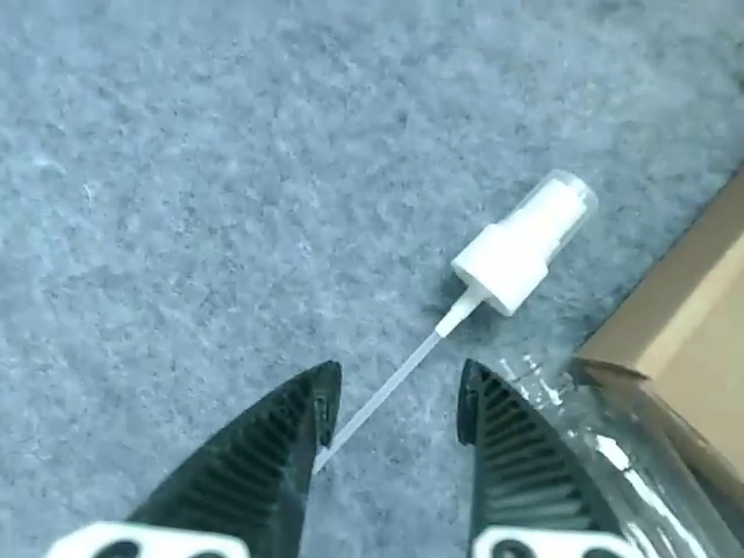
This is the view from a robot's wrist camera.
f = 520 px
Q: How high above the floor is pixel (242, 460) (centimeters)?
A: 7.1 centimeters
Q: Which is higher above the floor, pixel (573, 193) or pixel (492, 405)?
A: pixel (492, 405)
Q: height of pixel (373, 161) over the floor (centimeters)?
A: 0.0 centimeters
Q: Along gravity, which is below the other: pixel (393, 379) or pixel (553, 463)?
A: pixel (393, 379)
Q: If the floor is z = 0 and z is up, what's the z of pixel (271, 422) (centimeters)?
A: 6.2 centimeters
